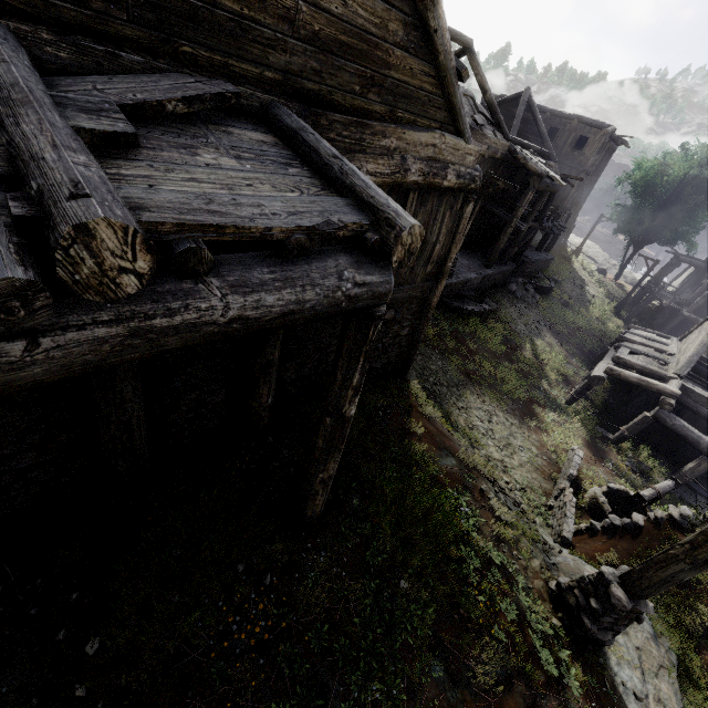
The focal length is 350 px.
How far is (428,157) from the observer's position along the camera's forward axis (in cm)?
588

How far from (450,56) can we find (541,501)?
11.3m

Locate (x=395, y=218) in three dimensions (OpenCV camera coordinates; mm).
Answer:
(358, -1169, 3053)

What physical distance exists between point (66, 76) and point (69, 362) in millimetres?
2261

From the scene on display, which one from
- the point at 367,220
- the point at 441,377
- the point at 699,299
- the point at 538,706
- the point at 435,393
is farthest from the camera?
the point at 699,299

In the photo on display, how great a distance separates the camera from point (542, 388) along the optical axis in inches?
624

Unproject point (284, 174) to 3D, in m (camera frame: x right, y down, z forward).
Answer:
(-0.61, -1.59, 3.13)

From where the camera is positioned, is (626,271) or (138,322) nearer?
(138,322)

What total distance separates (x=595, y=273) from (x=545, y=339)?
23170mm

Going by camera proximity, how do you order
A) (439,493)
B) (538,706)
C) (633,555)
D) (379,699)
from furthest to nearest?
(633,555)
(439,493)
(538,706)
(379,699)

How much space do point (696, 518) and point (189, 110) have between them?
12009 mm

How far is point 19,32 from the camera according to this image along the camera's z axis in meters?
2.51

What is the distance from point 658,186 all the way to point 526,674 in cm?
4362

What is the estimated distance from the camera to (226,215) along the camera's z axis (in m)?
2.27

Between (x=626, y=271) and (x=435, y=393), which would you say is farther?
(x=626, y=271)

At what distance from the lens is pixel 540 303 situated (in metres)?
23.3

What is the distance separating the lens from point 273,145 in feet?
11.4

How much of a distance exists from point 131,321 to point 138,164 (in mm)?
1163

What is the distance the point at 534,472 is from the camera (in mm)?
11797

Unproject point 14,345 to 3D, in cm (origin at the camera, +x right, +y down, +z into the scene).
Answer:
(-155, -4, 162)

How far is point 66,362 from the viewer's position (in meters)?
1.80

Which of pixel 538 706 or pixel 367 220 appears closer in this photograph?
pixel 367 220

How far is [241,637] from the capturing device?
436cm
